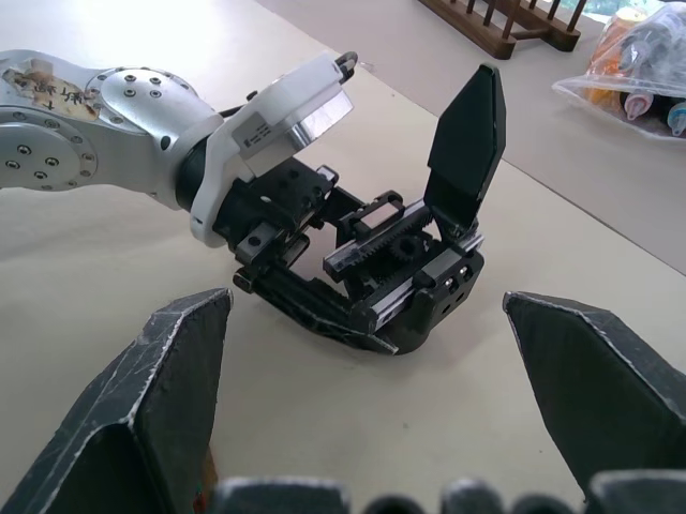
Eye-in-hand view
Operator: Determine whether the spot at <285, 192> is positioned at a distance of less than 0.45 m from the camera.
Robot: Yes.
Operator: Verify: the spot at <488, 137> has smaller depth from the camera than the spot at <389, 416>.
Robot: Yes.
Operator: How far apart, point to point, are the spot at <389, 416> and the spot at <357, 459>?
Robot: 0.025 m.
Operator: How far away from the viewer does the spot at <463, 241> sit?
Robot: 0.192 m.
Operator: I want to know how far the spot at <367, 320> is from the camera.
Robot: 0.177 m.
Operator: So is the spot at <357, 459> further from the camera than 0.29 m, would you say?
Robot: No.
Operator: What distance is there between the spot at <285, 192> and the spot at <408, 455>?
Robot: 0.133 m.
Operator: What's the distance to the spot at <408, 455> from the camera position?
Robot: 0.185 m.
